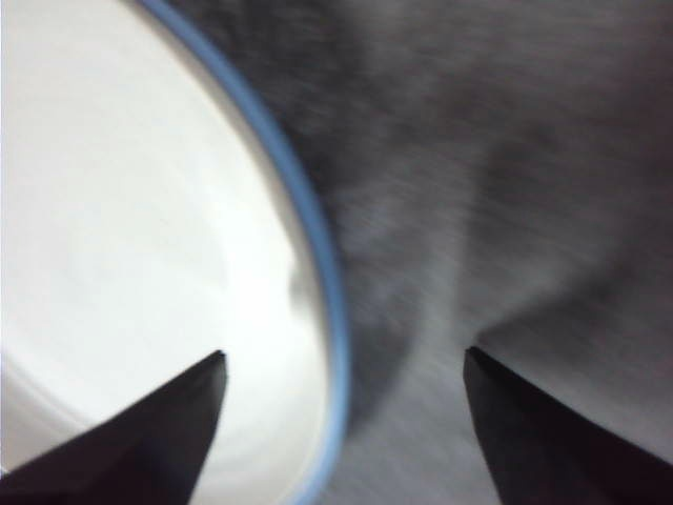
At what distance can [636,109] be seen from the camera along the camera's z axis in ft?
0.289

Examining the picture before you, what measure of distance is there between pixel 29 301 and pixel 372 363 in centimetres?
14.2

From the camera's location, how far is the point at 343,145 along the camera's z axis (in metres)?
0.117

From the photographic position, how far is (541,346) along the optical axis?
0.115m

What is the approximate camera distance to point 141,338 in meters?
0.165

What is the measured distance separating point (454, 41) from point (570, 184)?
0.124 feet

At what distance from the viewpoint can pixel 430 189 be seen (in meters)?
0.111

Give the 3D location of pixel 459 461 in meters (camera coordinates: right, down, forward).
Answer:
(0.033, 0.061, 0.137)

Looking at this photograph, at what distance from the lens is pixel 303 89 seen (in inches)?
4.55

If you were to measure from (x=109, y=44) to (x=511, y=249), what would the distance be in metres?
0.113

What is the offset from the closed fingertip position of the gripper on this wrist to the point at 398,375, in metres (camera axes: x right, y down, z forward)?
(0.014, 0.006, 0.013)

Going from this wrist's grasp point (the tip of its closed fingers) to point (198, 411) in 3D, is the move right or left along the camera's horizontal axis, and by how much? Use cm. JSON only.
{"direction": "left", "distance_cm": 3.2}

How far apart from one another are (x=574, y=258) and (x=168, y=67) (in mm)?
105

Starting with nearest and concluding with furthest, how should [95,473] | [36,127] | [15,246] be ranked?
[95,473]
[36,127]
[15,246]

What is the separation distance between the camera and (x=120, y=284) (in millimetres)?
160

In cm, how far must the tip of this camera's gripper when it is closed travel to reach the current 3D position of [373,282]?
2.3

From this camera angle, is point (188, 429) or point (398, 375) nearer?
point (188, 429)

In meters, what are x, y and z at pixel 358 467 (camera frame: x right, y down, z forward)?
(0.004, 0.071, 0.155)

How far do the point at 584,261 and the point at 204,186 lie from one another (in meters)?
0.095

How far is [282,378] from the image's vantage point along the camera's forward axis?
0.478 feet

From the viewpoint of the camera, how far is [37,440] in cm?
20.7

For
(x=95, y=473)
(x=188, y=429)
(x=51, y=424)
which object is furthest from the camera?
(x=51, y=424)

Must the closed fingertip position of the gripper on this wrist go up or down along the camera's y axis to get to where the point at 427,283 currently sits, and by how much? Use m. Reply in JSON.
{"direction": "up", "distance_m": 0.021}

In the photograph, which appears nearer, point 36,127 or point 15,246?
point 36,127

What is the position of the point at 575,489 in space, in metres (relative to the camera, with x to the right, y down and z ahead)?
(0.036, 0.037, 0.074)

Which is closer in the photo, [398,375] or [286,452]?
[398,375]

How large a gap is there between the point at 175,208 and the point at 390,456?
0.099 meters
